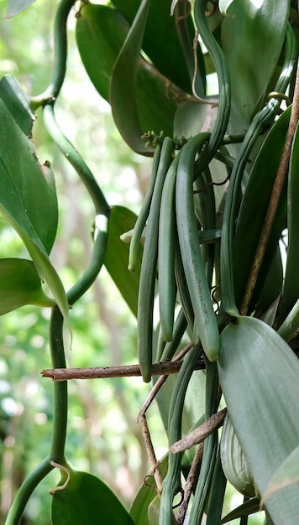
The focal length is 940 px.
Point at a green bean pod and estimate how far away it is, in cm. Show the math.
Pixel: (151, 267)
Opposite edges: (144, 382), (166, 137)
Span in pixels = √((166 − 144)² + (382 − 137)²) = 246 px
Actual span ≈ 16.7 cm
Distance from the camera = focal length × actual span ÷ span in pixels = 940 × 16.7 ÷ 246 = 63.8 cm
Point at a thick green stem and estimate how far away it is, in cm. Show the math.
Pixel: (58, 388)
Opposite edges: (56, 306), (60, 462)
Span in pixels = √((60 − 56)² + (462 − 306)²) = 156 px
Actual span ≈ 12.7 cm
Distance from the camera = focal length × actual span ÷ span in pixels = 940 × 12.7 ÷ 156 = 76.5 cm
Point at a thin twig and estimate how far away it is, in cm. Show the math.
Pixel: (114, 371)
Opposite edges: (42, 376), (203, 366)
Span in pixels = √((203 − 42)² + (376 − 366)²) = 161 px
Actual span ≈ 11.1 cm
Distance from the camera = focal length × actual span ÷ span in pixels = 940 × 11.1 ÷ 161 = 64.8 cm
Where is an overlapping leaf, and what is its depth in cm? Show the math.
Pixel: (259, 212)
Opposite edges: (238, 304), (287, 110)
Span in pixels = √((287 − 238)² + (304 − 110)²) = 200 px
Actual span ≈ 15.1 cm
Distance from the camera = focal length × actual span ÷ span in pixels = 940 × 15.1 ÷ 200 = 71.0 cm
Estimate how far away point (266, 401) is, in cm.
54.5
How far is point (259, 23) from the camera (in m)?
0.765
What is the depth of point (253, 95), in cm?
77.8
